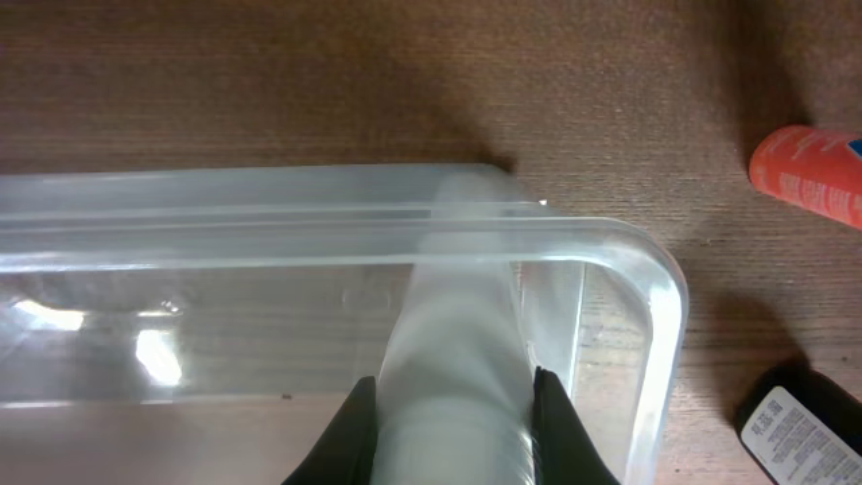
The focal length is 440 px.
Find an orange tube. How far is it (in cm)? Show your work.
Position in the image: (806, 159)
Edge pixels: (804, 207), (814, 129)
Size in the image = √((814 - 804)² + (207 - 129)²) = 79 px
Actual size ≈ 2.8 cm
Depth = focal length · actual size / size in the image = 440 · 2.8 / 79 = 15.6 cm
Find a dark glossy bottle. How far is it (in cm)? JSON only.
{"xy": [798, 422], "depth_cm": 19.0}
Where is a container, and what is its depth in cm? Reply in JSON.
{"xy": [205, 283], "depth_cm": 18.9}
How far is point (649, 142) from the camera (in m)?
0.169
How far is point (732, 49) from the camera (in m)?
0.156
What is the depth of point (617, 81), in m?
0.160
